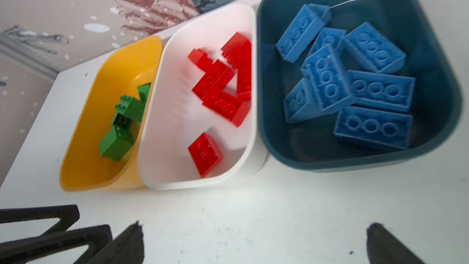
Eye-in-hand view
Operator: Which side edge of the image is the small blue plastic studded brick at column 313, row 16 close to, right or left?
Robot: Right
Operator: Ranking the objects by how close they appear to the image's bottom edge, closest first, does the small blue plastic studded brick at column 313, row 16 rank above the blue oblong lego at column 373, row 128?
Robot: No
